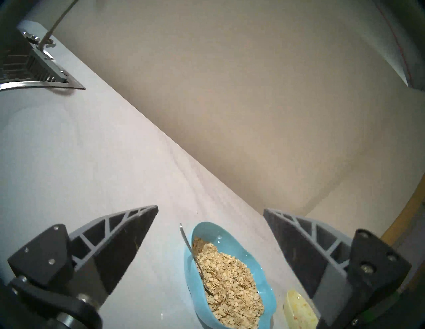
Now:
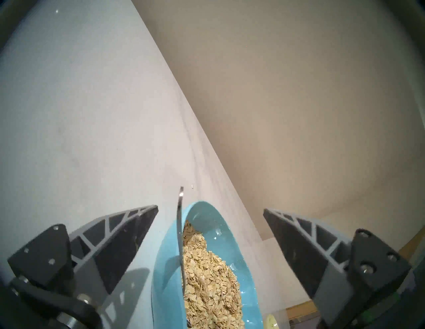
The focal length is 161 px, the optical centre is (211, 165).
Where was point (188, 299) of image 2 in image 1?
[209, 281]
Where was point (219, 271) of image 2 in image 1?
[230, 263]
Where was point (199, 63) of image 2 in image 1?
[172, 107]
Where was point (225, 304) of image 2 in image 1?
[239, 283]
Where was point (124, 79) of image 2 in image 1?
[127, 159]
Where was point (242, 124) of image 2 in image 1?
[226, 141]
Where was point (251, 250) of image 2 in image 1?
[267, 245]
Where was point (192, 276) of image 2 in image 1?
[208, 267]
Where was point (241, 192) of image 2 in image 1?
[248, 197]
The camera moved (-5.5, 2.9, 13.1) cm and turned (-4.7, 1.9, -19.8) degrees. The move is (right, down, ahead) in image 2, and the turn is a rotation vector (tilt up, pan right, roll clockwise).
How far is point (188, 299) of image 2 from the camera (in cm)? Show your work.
In image 1: (209, 281)
Lens distortion: too large to triangulate
Estimated depth ≈ 14.8 cm
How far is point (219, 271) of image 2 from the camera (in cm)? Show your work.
In image 1: (230, 263)
Lens distortion: too large to triangulate
Estimated depth ≈ 24.0 cm
